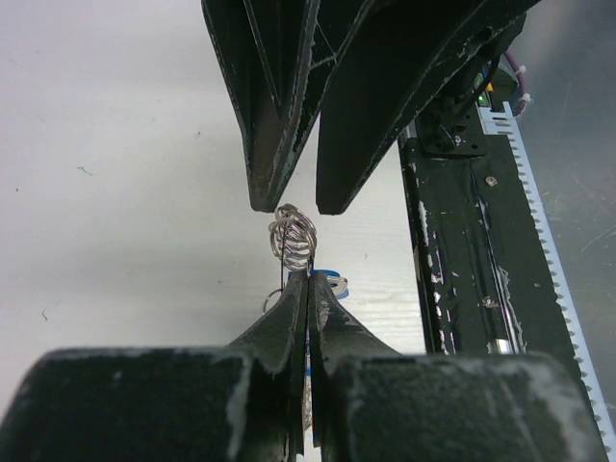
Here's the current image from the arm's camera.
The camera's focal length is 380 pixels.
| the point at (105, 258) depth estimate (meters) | 0.315 |
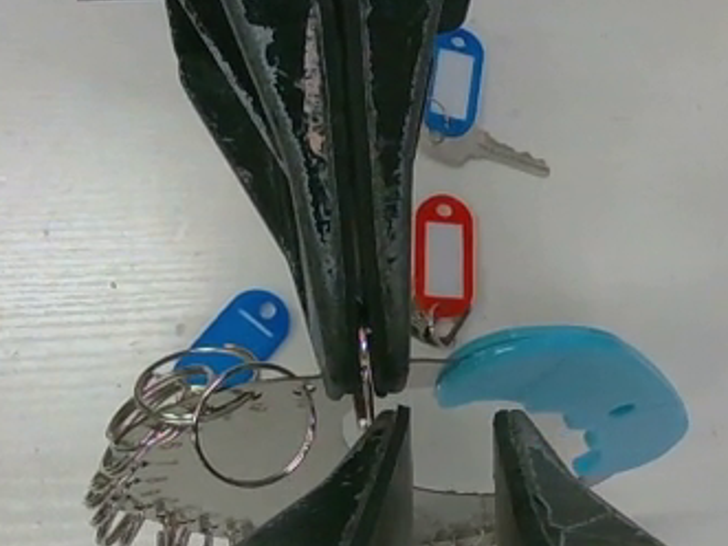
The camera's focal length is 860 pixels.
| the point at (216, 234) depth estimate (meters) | 0.312 |
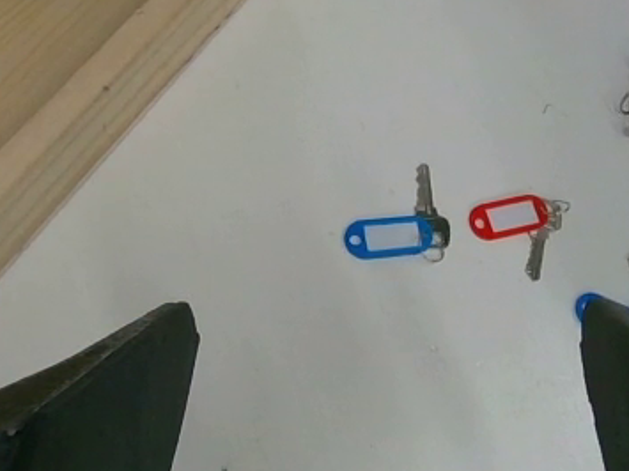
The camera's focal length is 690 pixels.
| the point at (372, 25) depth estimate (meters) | 0.423 |
